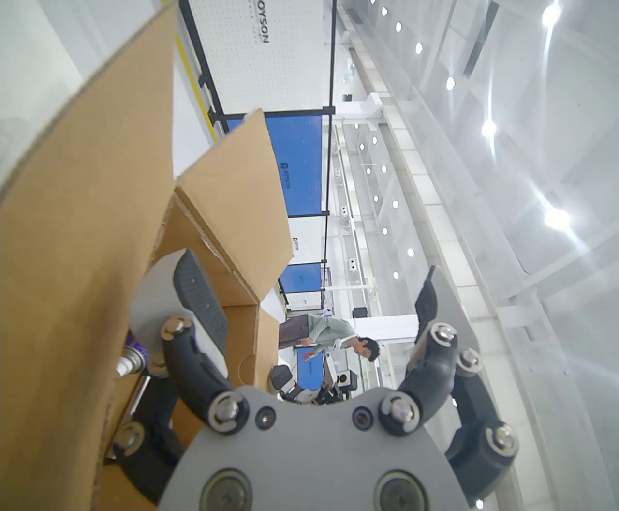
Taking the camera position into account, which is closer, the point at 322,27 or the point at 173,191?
the point at 173,191

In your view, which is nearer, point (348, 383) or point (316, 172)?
point (348, 383)

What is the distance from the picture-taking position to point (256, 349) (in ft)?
1.30

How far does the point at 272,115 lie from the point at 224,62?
0.55 m

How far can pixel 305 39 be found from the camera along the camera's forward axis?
168.8 centimetres

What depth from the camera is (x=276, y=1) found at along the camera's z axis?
1.49 meters

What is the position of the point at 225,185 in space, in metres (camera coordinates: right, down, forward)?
(-0.091, -0.071, 0.231)

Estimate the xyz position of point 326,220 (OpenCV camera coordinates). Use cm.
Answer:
(15.2, -50.9, 338.1)

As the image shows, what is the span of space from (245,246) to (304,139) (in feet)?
7.65

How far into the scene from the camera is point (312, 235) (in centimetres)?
363.2

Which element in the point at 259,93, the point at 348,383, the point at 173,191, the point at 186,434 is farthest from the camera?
the point at 259,93

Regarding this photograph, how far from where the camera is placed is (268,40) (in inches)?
66.15

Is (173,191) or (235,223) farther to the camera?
(235,223)

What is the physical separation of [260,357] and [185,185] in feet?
1.06

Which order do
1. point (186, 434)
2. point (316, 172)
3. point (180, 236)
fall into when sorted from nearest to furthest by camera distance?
point (180, 236), point (186, 434), point (316, 172)

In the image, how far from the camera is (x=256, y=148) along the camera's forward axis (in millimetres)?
249

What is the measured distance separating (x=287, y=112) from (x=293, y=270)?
2.98 meters

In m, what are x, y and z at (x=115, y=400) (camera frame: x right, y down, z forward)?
(-0.254, 0.184, 0.274)

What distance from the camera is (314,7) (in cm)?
152.1

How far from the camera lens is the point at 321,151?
2.47 m

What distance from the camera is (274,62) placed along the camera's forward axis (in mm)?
1807

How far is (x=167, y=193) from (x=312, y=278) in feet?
15.80

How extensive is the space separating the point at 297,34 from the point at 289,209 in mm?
1813
